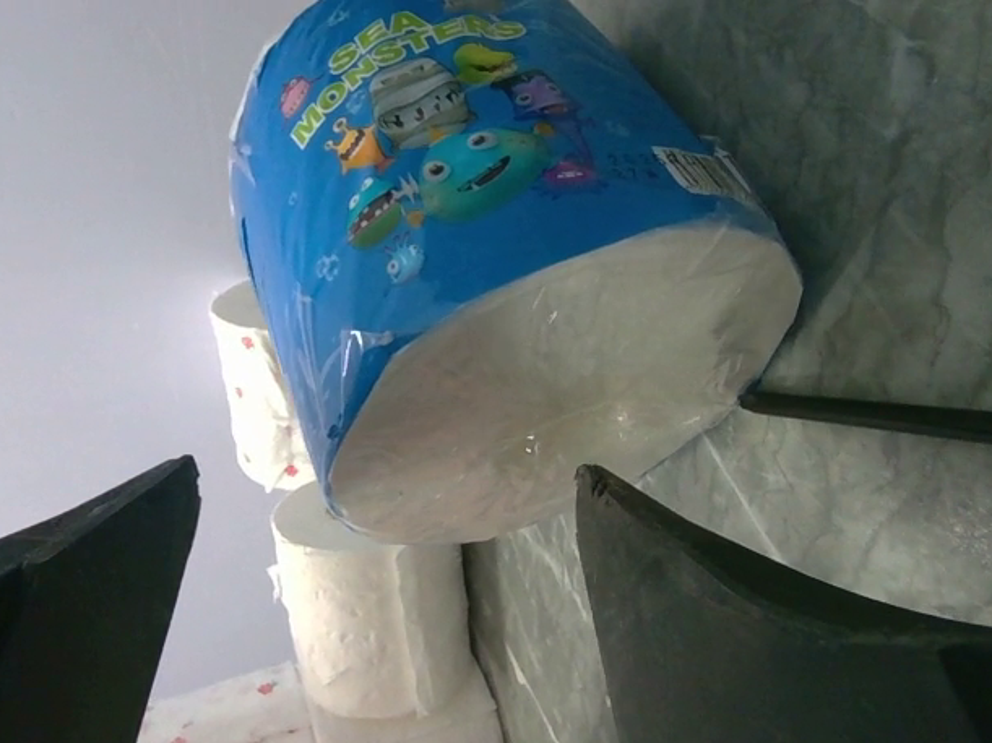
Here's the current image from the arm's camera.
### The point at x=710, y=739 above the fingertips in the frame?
no

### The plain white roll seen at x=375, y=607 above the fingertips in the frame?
no

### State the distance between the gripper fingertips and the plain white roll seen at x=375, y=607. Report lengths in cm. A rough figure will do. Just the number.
22

